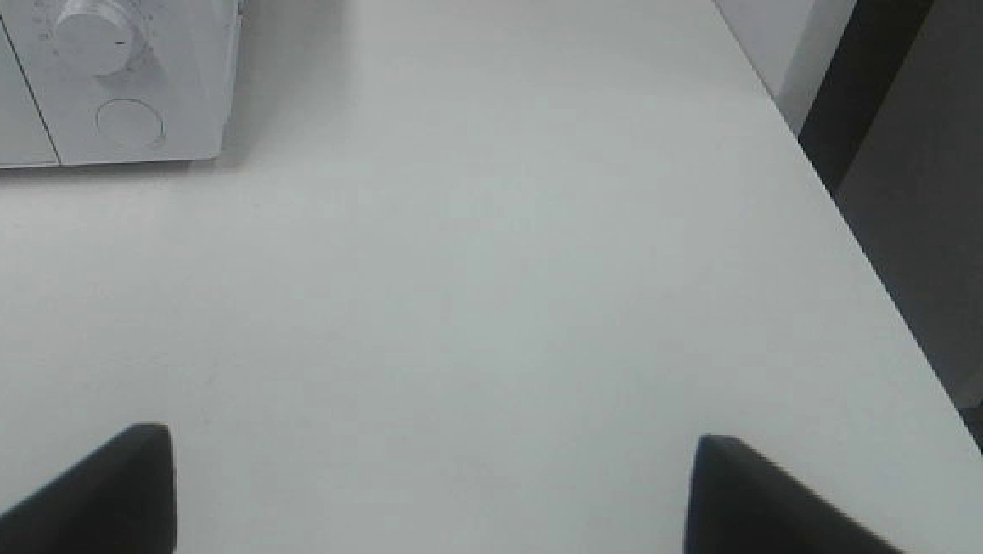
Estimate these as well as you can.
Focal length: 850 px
Need the left-right offset of the microwave at (68, 29) wrt the fingertips.
=> left: 175 millimetres
Looking at the wrist feed, should the fingers be moved up or down to point at the microwave at (68, 29)?
=> up
gripper pushed 740 millimetres where it points... still short of the microwave at (68, 29)?
=> no
